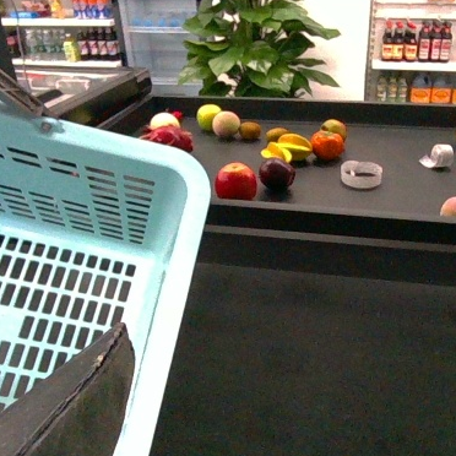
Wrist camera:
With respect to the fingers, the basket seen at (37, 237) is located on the left.
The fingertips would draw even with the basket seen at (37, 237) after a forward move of 32.5 centimeters.
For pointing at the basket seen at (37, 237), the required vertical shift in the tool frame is down.
